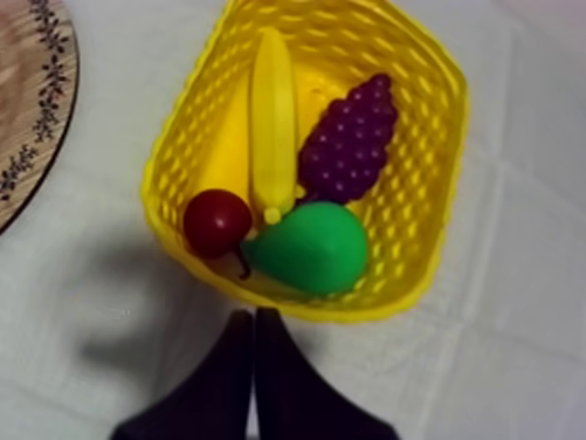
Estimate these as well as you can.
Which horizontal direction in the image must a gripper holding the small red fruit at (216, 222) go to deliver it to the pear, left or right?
right

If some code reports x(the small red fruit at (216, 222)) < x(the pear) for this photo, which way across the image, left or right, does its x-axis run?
right

